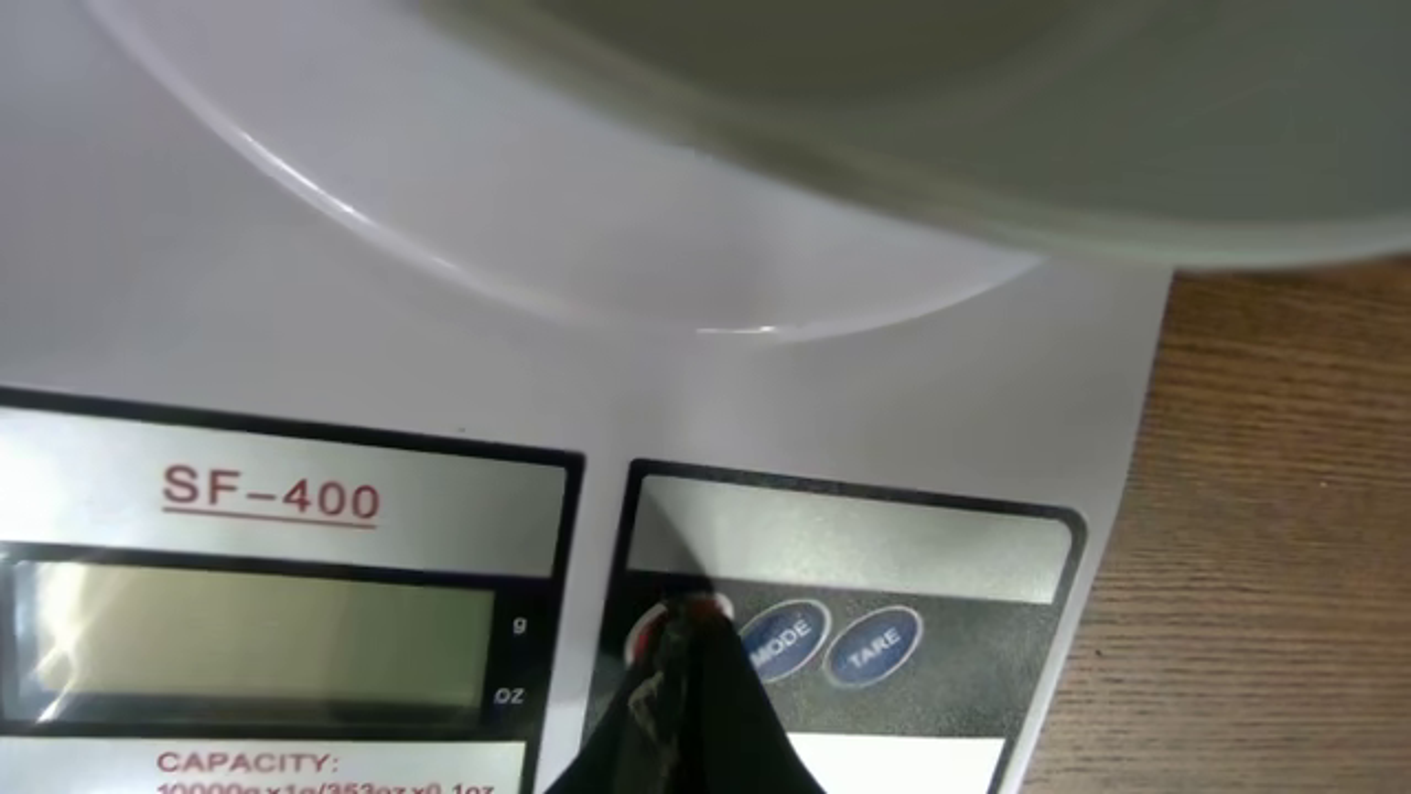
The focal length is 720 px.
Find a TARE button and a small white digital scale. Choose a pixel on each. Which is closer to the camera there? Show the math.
TARE button: at (874, 647), depth ≈ 10.3 cm
Small white digital scale: at (408, 426), depth ≈ 8.3 cm
Depths: 8.3 < 10.3
Answer: small white digital scale
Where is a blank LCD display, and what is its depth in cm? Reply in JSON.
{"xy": [159, 631], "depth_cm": 8.3}
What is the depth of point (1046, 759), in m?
0.136
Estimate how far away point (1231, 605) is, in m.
0.141
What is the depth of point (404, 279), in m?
0.078
